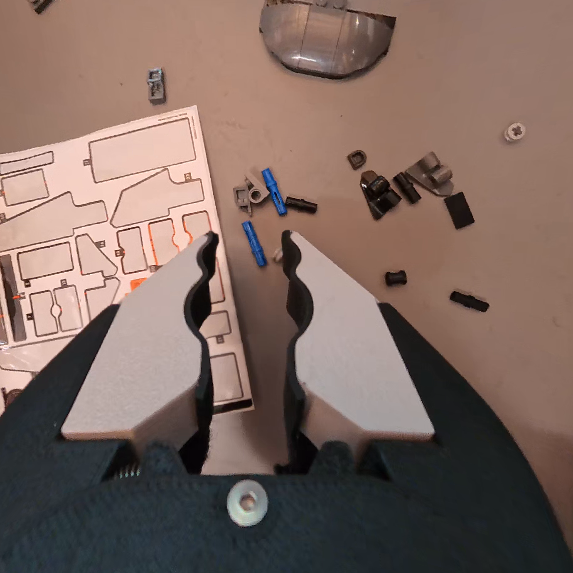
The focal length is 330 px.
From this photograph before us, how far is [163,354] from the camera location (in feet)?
0.250

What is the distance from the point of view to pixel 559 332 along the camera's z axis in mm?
177

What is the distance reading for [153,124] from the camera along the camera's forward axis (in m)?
0.166

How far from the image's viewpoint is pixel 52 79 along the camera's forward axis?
16.4cm

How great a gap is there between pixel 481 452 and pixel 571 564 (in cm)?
1.6

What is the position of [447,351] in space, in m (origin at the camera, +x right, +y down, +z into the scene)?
(0.078, 0.031, 0.178)

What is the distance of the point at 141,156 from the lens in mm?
167

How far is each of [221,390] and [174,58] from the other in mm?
177

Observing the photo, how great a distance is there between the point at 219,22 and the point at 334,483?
0.667 ft

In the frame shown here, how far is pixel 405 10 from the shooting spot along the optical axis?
16.4cm

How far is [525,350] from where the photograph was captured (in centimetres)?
17.8

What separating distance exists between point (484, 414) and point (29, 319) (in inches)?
8.11

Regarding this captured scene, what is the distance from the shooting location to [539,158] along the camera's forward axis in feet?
0.559

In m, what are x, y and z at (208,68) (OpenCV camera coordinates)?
(-0.042, -0.114, 0.165)

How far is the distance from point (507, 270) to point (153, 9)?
0.223 m

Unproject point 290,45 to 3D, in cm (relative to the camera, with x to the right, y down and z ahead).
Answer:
(0.1, -11.7, 15.8)

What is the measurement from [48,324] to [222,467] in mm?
122

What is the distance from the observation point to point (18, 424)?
2.34 inches
